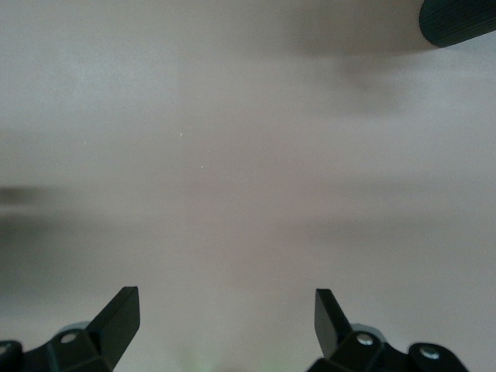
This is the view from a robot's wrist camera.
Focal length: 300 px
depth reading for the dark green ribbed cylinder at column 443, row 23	43 cm
